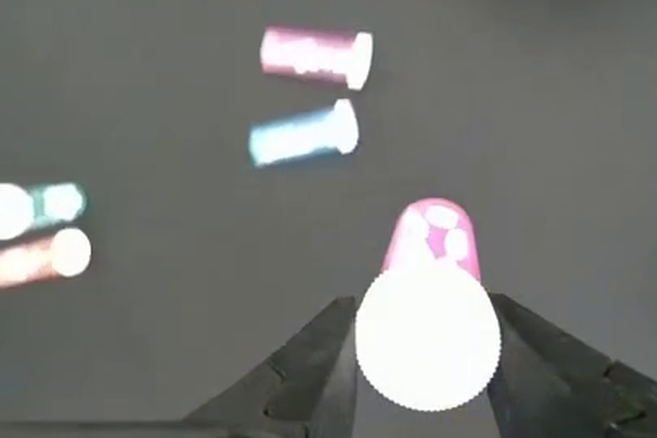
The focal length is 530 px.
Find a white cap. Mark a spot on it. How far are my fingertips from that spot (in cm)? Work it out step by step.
Where the fingertips would meet: at (416, 314), depth ≈ 10.9 cm
White cap: at (425, 313), depth ≈ 9.6 cm
Ahead = object depth − fingertip depth = 9.6 − 10.9 = -1.3 cm
Right of the fingertips ≈ 0.1 cm
Down from the fingertips ≈ -0.2 cm
Distance = √(ahead² + right² + down²) = √((-1.3)² + 0.1² + (-0.2)²) = 1.3 cm
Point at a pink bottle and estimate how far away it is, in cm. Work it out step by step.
Location: (307, 54)
Edge pixels: (260, 55), (370, 62)
Size in the image = √((370 − 260)² + (62 − 55)²) = 110 px
Physical size ≈ 7.0 cm
Distance = focal length × physical size / size in the image = 530 × 7.0 / 110 = 33.7 cm
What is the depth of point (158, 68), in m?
0.343
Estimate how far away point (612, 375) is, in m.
0.068
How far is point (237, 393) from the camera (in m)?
0.064
